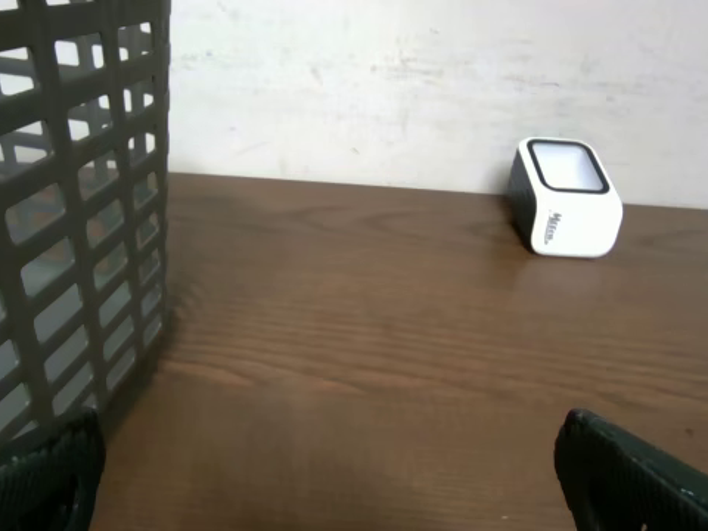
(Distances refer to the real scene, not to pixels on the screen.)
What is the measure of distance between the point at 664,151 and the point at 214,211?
54.4 cm

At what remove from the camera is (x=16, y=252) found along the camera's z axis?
6.17 inches

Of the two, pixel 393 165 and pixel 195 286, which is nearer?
pixel 195 286

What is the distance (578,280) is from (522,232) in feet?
0.27

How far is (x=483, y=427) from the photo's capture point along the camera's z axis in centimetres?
31.2

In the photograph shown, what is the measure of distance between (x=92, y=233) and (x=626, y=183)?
24.78 inches

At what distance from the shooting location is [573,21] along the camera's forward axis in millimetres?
524

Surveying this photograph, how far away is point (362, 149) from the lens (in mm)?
595

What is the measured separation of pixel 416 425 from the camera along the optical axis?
0.31 m

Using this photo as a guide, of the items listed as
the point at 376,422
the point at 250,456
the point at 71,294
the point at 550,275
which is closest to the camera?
the point at 71,294

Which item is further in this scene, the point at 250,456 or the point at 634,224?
the point at 634,224

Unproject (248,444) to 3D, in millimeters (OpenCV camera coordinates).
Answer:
(-64, 107, 283)

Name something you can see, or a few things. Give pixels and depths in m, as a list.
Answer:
- off-white wall (441, 74): 0.549 m

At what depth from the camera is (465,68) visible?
547 millimetres

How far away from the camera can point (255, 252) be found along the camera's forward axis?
0.46m

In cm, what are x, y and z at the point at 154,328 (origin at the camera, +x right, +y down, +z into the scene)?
(-12.4, 3.9, 28.9)

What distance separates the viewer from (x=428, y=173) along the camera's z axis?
0.61m

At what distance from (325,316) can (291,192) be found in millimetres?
238
